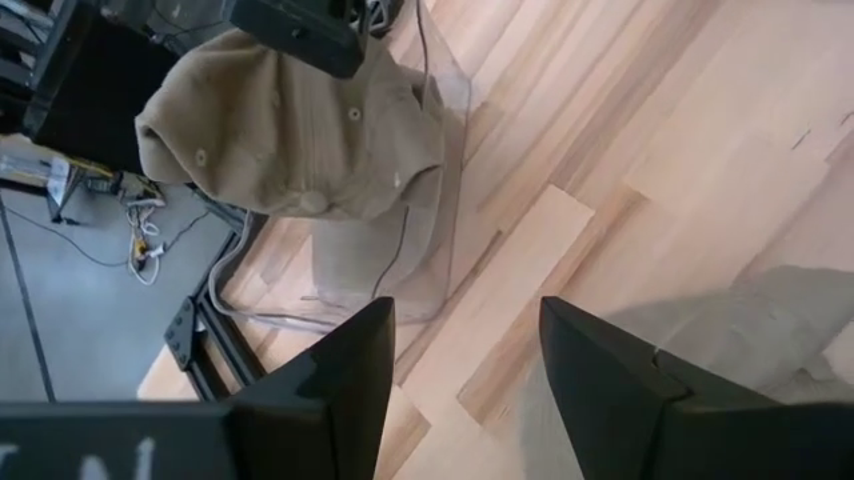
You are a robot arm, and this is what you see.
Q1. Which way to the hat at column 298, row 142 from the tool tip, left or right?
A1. Left.

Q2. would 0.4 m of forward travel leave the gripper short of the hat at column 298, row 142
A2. No.

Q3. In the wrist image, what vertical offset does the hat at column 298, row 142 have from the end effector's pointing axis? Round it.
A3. Up by 0.02 m.

